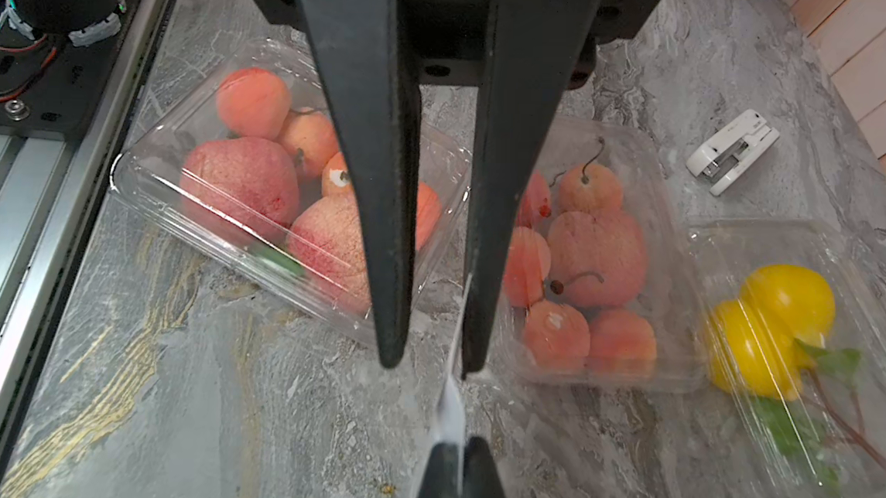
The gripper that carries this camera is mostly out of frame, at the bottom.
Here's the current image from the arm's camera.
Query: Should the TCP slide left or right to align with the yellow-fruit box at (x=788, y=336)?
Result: Right.
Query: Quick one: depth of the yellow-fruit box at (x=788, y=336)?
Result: About 335 mm.
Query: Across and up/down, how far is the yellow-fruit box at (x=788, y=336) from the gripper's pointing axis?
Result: Right: 209 mm and down: 149 mm.
